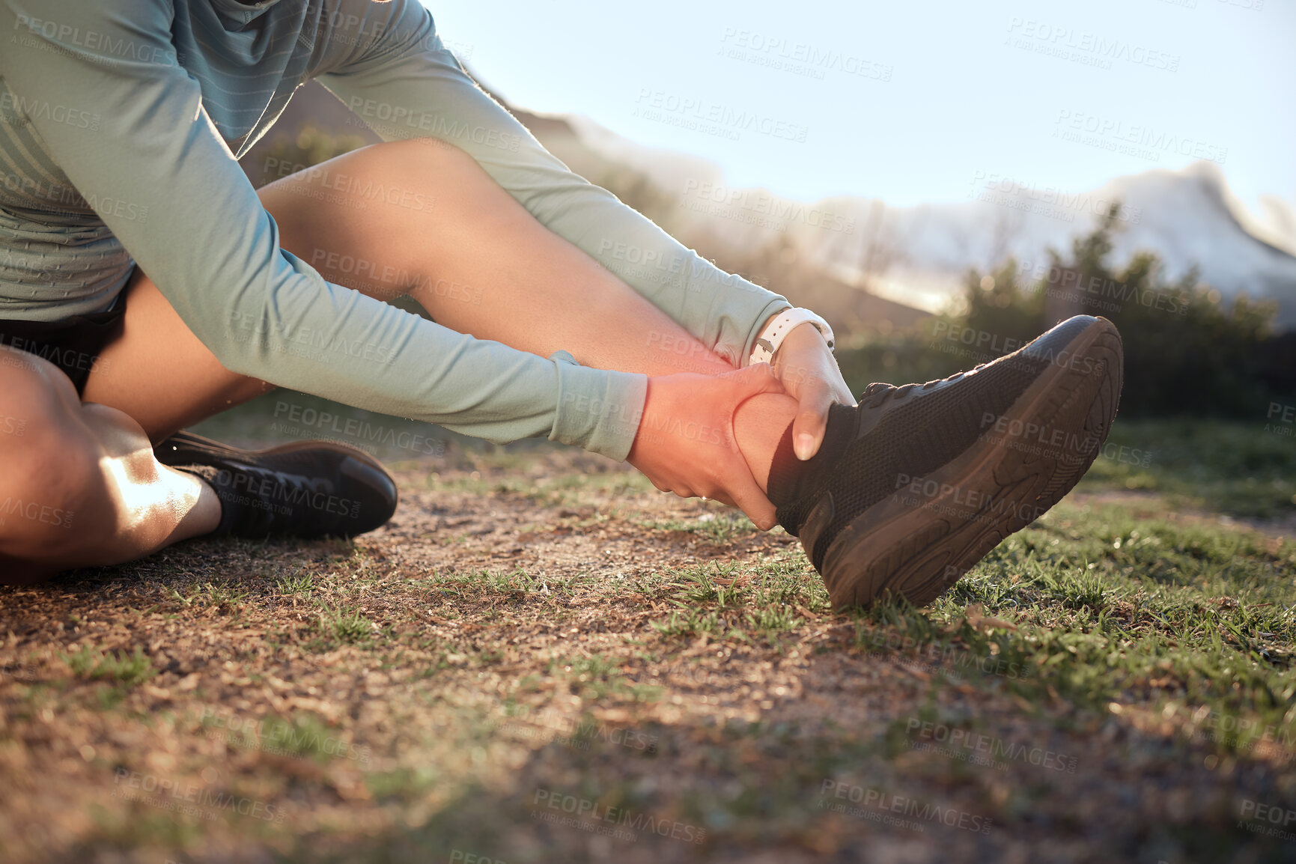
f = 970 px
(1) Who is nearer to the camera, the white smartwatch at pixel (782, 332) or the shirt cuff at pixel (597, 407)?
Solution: shirt cuff
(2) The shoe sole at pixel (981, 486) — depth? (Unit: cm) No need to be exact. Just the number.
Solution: 66
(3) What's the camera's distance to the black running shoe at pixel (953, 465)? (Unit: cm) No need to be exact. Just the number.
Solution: 66
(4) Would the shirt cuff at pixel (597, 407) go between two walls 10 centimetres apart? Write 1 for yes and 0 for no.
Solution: 1
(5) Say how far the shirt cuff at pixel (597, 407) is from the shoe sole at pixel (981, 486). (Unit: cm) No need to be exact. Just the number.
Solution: 26
